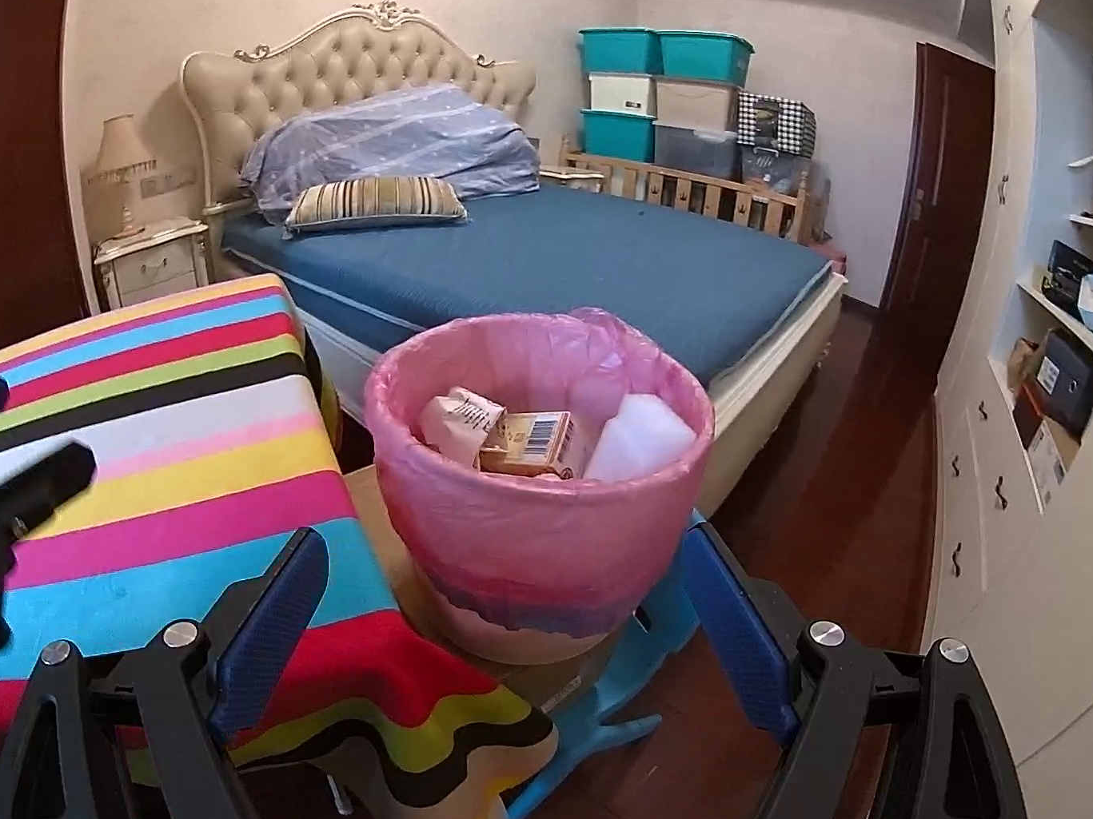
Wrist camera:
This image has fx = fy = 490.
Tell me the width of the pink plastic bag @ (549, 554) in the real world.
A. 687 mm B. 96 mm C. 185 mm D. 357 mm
C.
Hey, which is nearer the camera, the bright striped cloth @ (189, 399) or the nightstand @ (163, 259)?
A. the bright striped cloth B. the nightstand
A.
